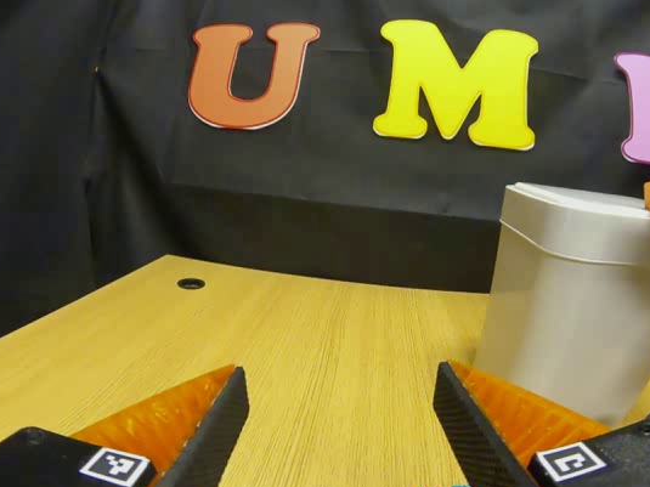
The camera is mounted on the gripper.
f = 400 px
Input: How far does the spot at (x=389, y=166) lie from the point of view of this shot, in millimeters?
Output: About 723 mm.
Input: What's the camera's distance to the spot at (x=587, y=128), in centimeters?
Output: About 63.2 cm.
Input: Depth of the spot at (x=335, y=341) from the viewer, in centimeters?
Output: About 52.9 cm.
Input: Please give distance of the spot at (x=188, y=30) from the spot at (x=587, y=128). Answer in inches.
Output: About 35.9 in.
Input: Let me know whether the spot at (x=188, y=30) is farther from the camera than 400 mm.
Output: Yes.
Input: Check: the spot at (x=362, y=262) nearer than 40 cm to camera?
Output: No.
